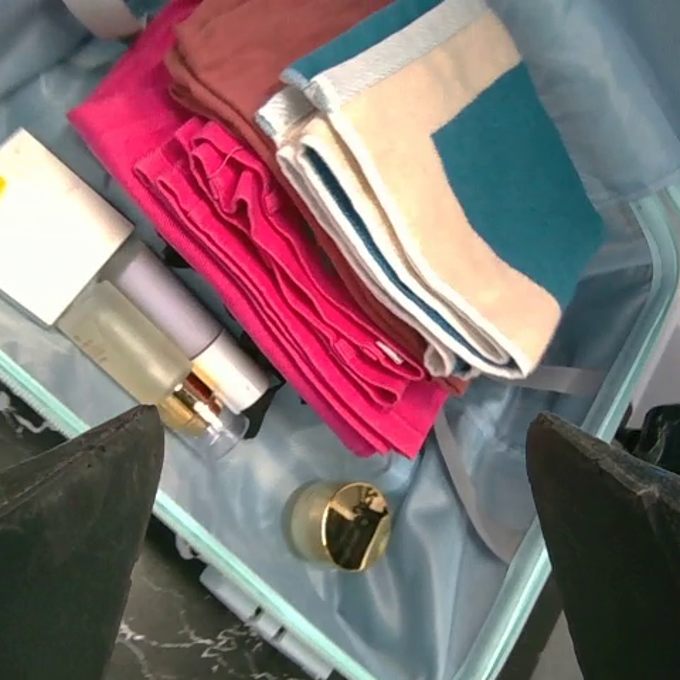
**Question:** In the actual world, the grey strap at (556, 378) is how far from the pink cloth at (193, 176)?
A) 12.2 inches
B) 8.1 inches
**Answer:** A) 12.2 inches

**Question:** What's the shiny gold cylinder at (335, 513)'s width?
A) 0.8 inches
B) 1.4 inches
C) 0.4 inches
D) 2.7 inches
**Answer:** D) 2.7 inches

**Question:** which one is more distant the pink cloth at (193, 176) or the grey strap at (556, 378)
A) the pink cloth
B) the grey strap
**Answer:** B) the grey strap

